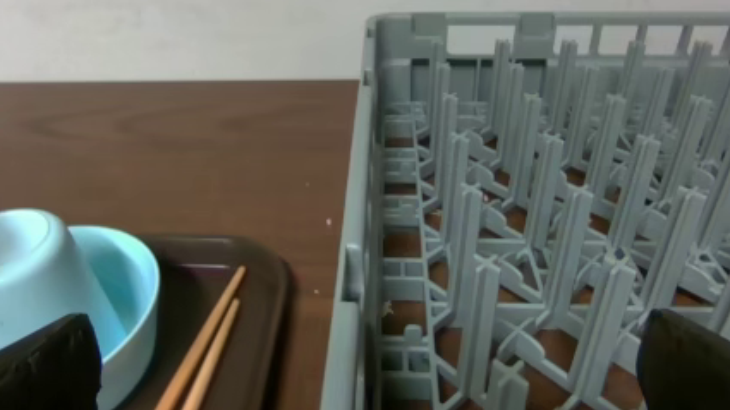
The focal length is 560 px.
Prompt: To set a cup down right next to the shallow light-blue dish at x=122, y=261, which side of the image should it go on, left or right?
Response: Left.

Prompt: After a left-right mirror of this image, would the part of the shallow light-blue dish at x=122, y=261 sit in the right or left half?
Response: Right.

